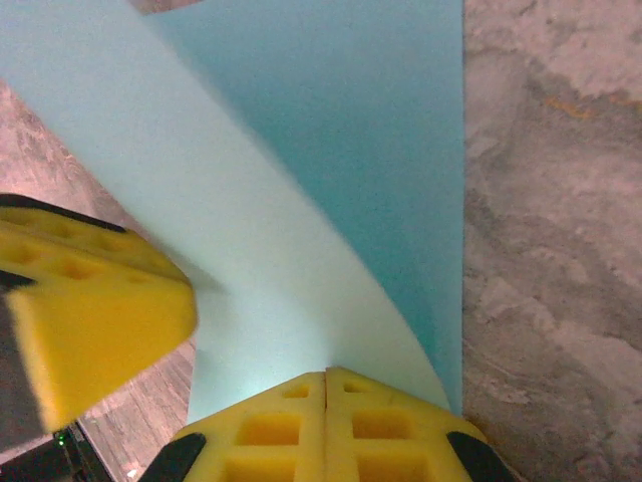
Operator: the camera and point (123, 50) less than 9 centimetres apart?
Robot: No.
Operator: What's the range from the camera to point (309, 442) (cm)?
Robot: 6.1 centimetres.
Operator: How far into the scene is point (425, 251), counting from the camera (cm)?
Robot: 6.8 centimetres.
Operator: Give me the depth of point (453, 82). (Unit: cm)
Robot: 5.9 centimetres.
